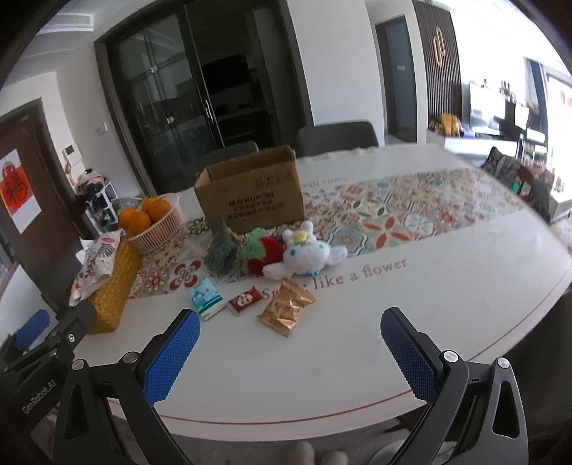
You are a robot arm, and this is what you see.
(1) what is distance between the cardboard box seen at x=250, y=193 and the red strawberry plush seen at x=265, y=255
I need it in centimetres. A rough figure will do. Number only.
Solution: 15
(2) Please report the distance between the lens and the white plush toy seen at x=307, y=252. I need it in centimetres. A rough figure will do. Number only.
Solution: 37
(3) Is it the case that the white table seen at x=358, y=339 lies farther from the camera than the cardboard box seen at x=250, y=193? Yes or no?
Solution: no
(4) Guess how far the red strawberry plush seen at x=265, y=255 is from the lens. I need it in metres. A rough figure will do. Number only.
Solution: 0.40
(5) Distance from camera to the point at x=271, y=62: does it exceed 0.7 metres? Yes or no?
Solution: yes
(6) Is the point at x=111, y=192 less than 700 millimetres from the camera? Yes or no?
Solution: no
